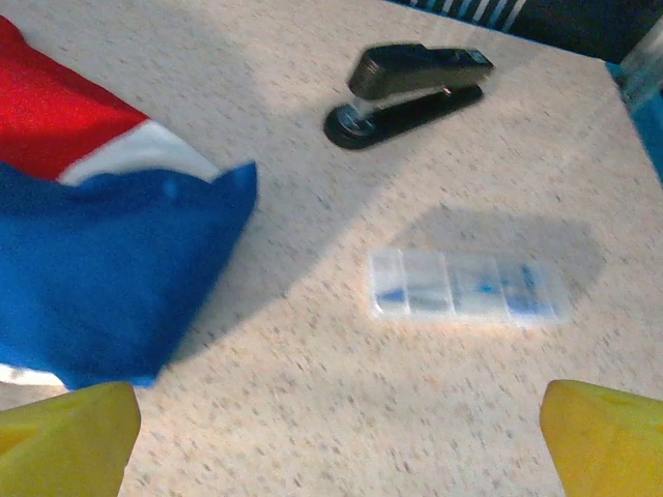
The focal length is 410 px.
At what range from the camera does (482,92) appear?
0.35m

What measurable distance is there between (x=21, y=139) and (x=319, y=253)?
173mm

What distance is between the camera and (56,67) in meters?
0.25

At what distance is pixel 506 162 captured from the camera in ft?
1.06

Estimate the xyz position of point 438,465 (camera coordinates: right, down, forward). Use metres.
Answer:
(0.052, 0.104, 0.197)

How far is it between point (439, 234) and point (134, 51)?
26.0cm

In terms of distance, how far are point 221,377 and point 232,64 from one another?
0.24m

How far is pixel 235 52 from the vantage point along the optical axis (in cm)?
32.2

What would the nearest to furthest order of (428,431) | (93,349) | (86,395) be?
(86,395)
(93,349)
(428,431)

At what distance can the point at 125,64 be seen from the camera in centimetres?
28.9

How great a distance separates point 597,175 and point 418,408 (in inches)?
10.52

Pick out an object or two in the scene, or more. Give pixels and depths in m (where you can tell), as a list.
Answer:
- small clear plastic box [468, 287]
- black stapler [409, 88]: 0.279 m

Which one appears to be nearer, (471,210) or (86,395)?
(86,395)

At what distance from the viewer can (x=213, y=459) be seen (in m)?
0.18

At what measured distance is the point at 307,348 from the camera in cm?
21.2

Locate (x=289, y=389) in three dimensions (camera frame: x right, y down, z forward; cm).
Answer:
(-2.1, 6.8, 20.0)

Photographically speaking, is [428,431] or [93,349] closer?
[93,349]

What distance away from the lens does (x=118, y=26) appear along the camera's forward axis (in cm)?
30.8
